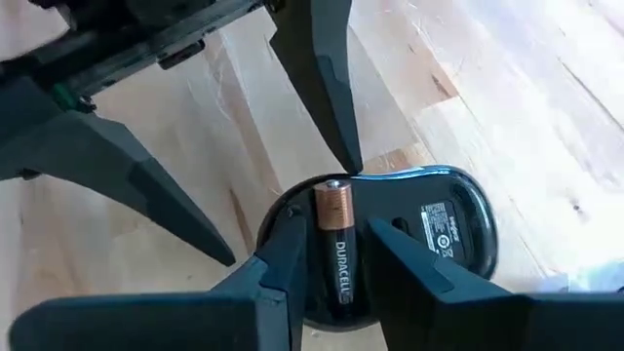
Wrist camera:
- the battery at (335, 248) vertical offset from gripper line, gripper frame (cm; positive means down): +1.0
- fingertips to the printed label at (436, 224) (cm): 4.4
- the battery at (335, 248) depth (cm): 11.6
